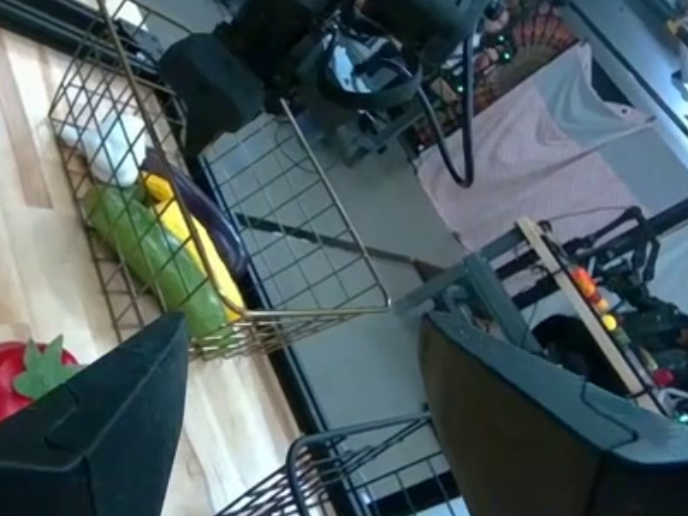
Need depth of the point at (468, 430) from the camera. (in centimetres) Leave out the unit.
9.4
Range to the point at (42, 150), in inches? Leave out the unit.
16.5
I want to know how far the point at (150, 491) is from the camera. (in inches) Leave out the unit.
2.9
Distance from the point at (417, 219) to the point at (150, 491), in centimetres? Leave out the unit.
423.4
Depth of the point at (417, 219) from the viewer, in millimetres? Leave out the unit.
4260
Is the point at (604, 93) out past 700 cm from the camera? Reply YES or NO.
NO
